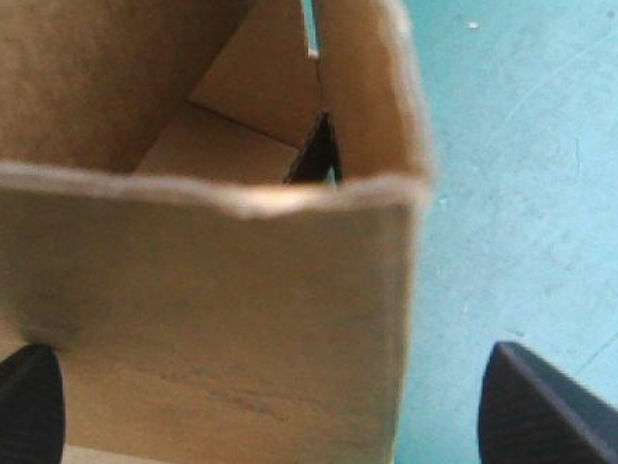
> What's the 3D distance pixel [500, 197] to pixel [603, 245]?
35 millimeters.
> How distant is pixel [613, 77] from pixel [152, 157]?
168 millimeters.
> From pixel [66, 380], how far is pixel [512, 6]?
214 millimeters.
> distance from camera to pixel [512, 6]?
265 millimeters.
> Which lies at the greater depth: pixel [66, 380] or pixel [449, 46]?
Pixel [449, 46].
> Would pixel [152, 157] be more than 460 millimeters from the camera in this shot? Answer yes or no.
No.
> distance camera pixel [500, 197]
241 millimeters.
